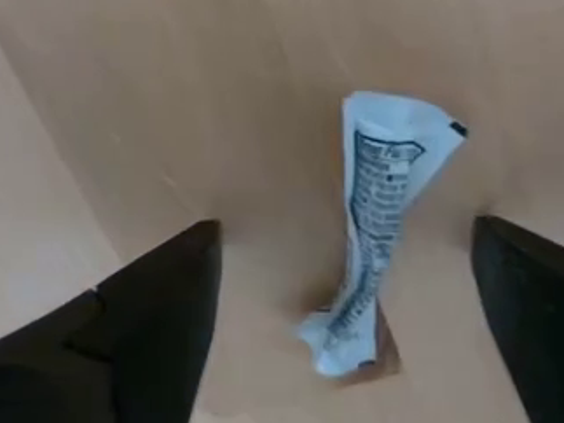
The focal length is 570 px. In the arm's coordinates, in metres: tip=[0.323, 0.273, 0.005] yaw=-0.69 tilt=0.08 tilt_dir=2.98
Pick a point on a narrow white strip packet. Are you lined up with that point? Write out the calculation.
Narrow white strip packet: pixel (374, 236)
Where the gripper would land: (344, 238)
Gap right in the picture ≈ 0.005 m
Gap up in the picture ≈ 0.003 m
Picture right, in the arm's axes = (cos(yaw), sin(yaw)) = (cos(-0.69), sin(-0.69)) = (0.771, -0.637)
Picture up, in the arm's axes = (-sin(yaw), cos(yaw)) = (0.637, 0.771)
Move = gap right · picture right + gap up · picture up = 0.005 · (0.771, -0.637) + 0.003 · (0.637, 0.771) = (0.006, -0.001) m
New position = tip + move = (0.323, 0.273) + (0.006, -0.001) = (0.329, 0.272) m
Distance to move = √(0.006² + (-0.001)²) = 0.006 m
Lined up (within 0.02 m)? 0.006 < 0.02, so yes
